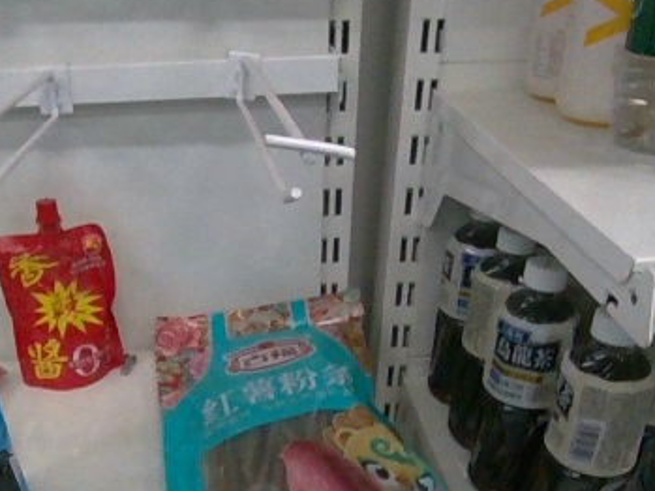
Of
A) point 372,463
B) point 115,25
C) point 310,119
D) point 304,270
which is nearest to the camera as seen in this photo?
point 372,463

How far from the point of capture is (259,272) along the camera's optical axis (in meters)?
0.737

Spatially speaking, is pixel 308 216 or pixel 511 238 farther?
pixel 308 216

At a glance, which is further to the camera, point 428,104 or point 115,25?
point 428,104

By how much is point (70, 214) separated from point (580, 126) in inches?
16.85

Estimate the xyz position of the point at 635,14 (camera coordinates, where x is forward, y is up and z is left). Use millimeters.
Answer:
(515, 146, -193)

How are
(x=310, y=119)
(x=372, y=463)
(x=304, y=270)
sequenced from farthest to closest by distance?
(x=304, y=270)
(x=310, y=119)
(x=372, y=463)

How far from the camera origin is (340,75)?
26.64 inches

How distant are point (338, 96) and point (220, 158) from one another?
117 mm

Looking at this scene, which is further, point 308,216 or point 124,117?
point 308,216

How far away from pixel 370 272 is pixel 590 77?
302 mm

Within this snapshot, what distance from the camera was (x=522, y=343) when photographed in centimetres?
57.6

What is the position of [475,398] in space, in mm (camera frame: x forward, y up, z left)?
(678, -137, -130)

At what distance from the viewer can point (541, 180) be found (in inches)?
18.75

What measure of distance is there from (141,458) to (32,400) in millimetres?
137

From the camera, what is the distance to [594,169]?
49.8 cm

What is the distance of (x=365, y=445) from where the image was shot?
547 mm

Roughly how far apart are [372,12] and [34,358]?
0.428 m

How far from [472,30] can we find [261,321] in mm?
318

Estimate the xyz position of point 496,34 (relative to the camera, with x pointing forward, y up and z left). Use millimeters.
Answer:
(686, 180, -143)

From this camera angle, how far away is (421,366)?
81.6 cm

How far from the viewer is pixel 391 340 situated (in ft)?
2.636

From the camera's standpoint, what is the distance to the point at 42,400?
65.5 centimetres
